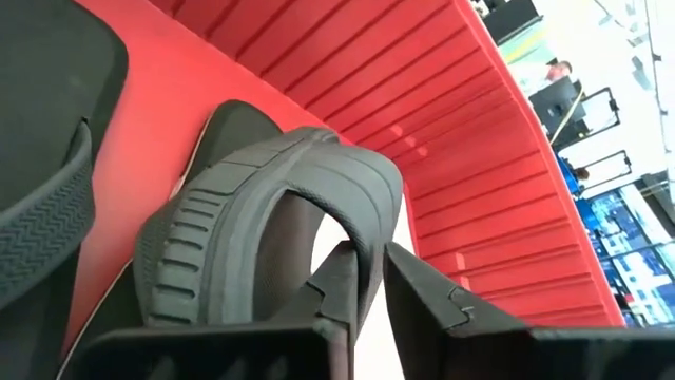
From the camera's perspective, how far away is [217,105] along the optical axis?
30.6 centimetres

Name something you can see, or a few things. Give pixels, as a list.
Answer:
- black slide (275, 226)

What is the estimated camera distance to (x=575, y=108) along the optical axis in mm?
3890

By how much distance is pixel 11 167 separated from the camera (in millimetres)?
164

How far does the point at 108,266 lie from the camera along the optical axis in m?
0.198

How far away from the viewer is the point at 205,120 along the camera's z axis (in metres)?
0.290

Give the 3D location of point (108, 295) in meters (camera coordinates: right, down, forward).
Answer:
(-0.130, 0.057, 0.189)

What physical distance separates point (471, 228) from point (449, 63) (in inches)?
8.36

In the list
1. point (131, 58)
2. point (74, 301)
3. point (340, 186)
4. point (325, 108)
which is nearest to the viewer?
point (340, 186)

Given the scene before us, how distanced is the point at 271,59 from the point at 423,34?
151mm

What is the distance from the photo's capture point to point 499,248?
0.417m

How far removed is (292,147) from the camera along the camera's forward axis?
0.432ft

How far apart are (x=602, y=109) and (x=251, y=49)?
4.728 m

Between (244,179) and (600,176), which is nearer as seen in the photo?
(244,179)

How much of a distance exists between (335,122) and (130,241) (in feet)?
0.904

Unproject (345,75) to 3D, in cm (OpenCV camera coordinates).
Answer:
(0.5, -12.6, 36.5)

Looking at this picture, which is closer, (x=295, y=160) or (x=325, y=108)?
(x=295, y=160)

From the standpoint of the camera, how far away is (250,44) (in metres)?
0.328
